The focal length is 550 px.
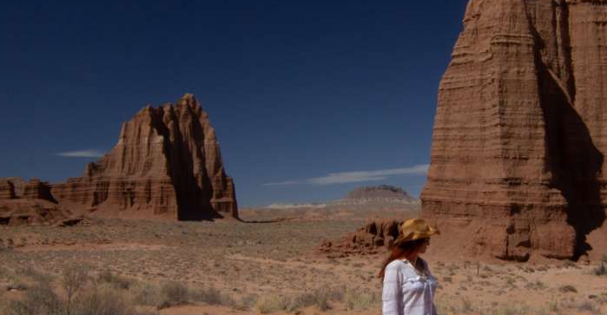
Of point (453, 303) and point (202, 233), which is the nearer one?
point (453, 303)

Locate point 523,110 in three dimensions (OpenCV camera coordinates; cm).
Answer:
(1180, -250, 2801)

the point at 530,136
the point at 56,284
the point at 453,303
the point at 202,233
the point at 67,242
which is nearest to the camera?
the point at 453,303

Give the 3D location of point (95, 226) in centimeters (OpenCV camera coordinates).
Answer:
(-2030, 678, 5841)

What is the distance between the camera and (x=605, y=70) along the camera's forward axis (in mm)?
30410

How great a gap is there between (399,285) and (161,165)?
243ft

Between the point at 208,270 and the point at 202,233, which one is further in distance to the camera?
the point at 202,233

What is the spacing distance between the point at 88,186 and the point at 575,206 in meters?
64.3

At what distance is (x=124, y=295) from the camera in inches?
506

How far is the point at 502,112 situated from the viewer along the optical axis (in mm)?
27938

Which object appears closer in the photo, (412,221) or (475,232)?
(412,221)

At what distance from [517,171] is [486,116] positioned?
3.55m

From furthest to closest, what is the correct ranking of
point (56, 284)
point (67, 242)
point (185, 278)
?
1. point (67, 242)
2. point (185, 278)
3. point (56, 284)

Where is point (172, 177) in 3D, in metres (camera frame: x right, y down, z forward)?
(-17.50, 2.67, 78.27)

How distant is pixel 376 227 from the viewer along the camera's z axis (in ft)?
116

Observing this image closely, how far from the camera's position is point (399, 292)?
15.9 ft

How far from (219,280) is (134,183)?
57.2 meters

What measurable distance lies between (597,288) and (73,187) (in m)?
70.7

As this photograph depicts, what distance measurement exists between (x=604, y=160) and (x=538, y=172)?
5.86 m

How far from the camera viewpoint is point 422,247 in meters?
5.04

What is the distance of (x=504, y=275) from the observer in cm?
2258

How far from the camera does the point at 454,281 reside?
69.5 feet

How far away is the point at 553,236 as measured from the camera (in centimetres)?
2613
